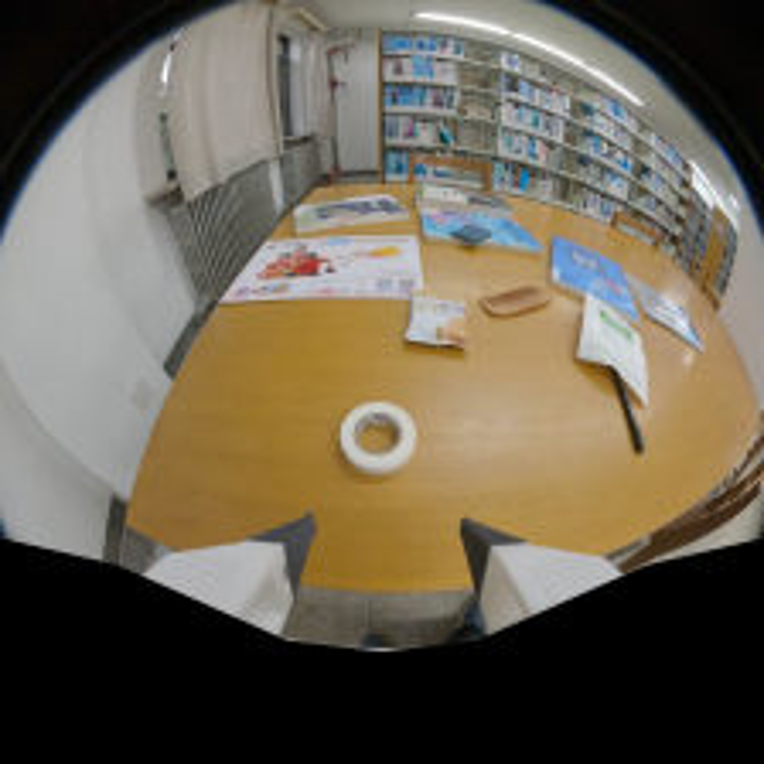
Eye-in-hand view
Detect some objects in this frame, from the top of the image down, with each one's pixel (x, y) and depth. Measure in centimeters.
- wooden chair: [482, 168]; 104.7 cm
- magazine: [428, 196]; 66.5 cm
- magazine: [373, 209]; 61.9 cm
- magazine: [438, 223]; 56.9 cm
- magazine: [376, 267]; 45.7 cm
- blue book: [578, 271]; 47.6 cm
- brown wooden tray: [523, 298]; 40.3 cm
- white green packet: [431, 322]; 35.3 cm
- magazine: [605, 339]; 33.2 cm
- white tape roll: [393, 462]; 24.1 cm

